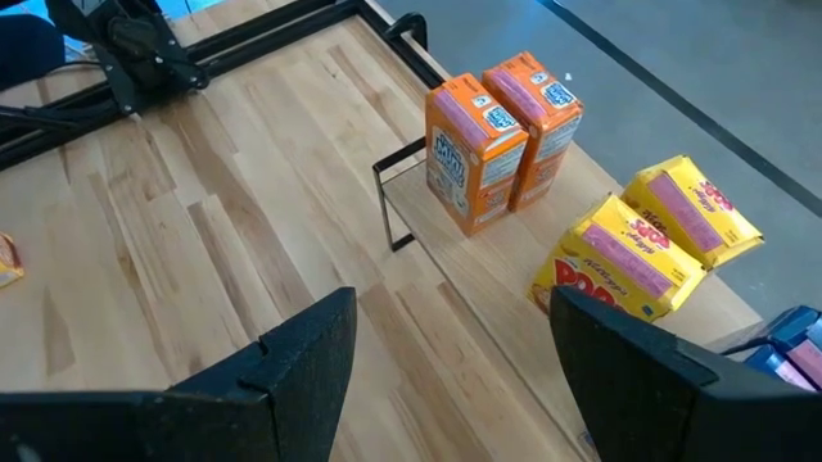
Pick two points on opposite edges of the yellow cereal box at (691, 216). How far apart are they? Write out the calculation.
Actual size ~ 7.2 cm
Endpoints: (646, 168), (731, 258)
Apparent size = sqrt((731 - 646)**2 + (258 - 168)**2) = 124 px
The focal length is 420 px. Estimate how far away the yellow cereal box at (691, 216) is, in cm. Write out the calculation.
Distance from the camera = focal length * actual size / apparent size = 420 * 7.2 / 124 = 24.4 cm
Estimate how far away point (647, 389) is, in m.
0.067
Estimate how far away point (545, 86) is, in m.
0.305
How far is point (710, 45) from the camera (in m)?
1.935
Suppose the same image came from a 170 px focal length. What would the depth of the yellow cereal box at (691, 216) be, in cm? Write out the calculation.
Distance from the camera = focal length * actual size / apparent size = 170 * 7.2 / 124 = 9.9 cm
